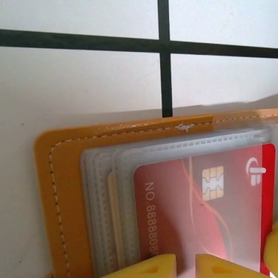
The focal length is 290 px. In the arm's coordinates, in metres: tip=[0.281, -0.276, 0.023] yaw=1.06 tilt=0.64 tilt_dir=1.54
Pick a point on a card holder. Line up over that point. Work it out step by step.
Card holder: at (63, 195)
Where the gripper would land: (181, 264)
Error right in the image ≈ -0.033 m
Error up in the image ≈ 0.026 m
Image right, in the arm's axes = (cos(yaw), sin(yaw)) = (cos(1.06), sin(1.06)) = (0.489, 0.872)
Image up, in the arm's axes = (-sin(yaw), cos(yaw)) = (-0.872, 0.489)
Move = error right × image right + error up × image up = -0.033 × (0.489, 0.872) + 0.026 × (-0.872, 0.489) = (-0.039, -0.016) m
Target = tip + move = (0.281, -0.276) + (-0.039, -0.016) = (0.242, -0.292) m
Distance to move = √((-0.039)² + (-0.016)²) = 0.042 m
Lined up already (within 0.02 m)? 0.042 ≥ 0.02, so no
